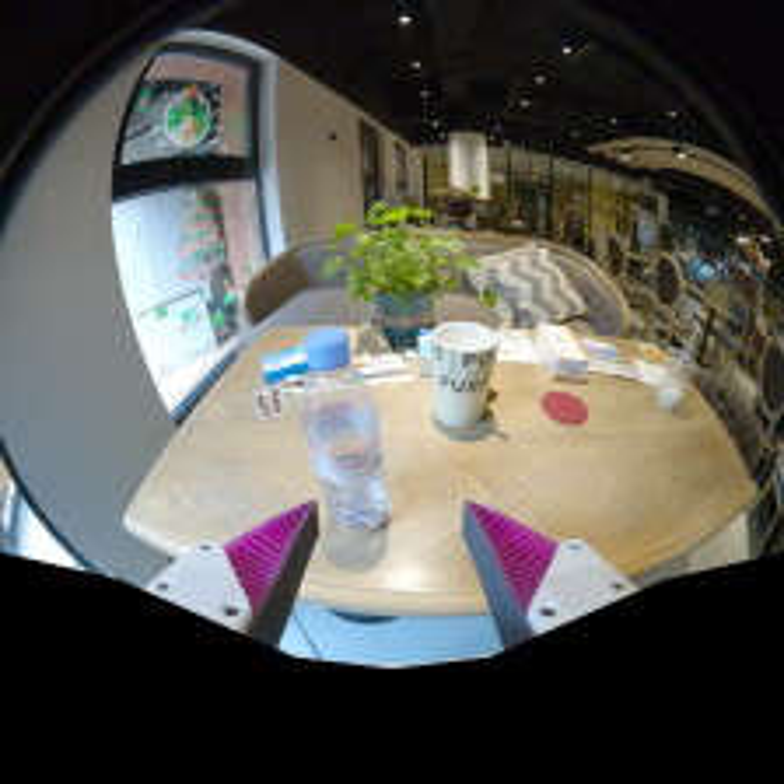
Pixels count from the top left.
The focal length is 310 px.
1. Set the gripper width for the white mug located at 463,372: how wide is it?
I'd say 7.9 centimeters.
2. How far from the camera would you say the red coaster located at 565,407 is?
45.9 centimeters from the camera.
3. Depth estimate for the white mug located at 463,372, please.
About 37.9 centimeters from the camera.
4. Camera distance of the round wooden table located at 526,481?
It's 34.8 centimeters away.
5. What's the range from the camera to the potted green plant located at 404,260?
54.5 centimeters, roughly.
